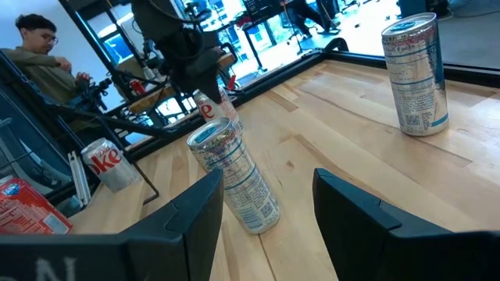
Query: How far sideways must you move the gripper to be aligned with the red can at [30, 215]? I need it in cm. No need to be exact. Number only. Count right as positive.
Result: -33
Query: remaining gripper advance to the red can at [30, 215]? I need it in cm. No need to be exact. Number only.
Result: 20
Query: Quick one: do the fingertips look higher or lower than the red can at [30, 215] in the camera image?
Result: higher
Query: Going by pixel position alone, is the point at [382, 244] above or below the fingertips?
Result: below
